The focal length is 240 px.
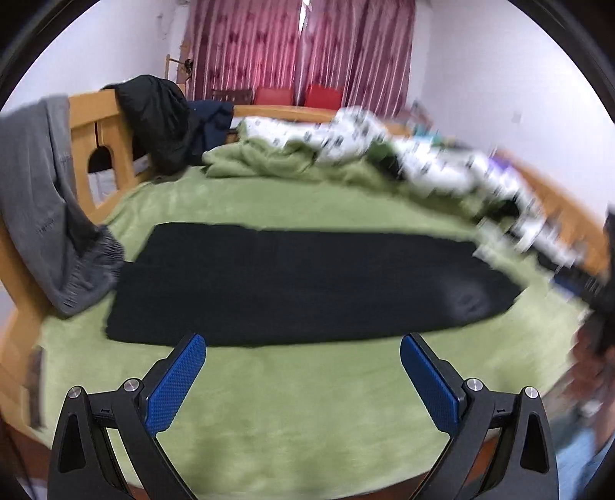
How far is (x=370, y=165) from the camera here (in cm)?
83.1

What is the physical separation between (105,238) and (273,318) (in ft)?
1.381

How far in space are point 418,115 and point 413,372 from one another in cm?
251.0

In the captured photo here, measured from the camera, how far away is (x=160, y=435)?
18.2cm

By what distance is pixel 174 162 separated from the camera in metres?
0.707

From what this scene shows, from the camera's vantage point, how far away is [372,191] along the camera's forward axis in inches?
33.61

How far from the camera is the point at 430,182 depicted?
0.736 metres

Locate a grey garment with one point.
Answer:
(42,207)

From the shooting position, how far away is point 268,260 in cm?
44.8

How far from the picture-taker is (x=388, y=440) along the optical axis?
0.729 ft

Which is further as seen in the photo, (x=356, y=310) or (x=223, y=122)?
(x=223, y=122)

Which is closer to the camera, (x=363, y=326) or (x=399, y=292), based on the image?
(x=363, y=326)

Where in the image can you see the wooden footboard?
(103, 149)

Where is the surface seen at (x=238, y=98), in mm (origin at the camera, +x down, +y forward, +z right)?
(-1587, 1749, -607)

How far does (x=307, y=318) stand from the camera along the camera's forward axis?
1.144 ft

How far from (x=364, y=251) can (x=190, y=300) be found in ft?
1.220

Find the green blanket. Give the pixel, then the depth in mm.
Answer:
(293, 392), 266 mm

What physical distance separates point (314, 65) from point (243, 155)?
1.817 meters

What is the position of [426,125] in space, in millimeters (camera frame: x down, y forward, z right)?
(-1399, 1785, 1208)
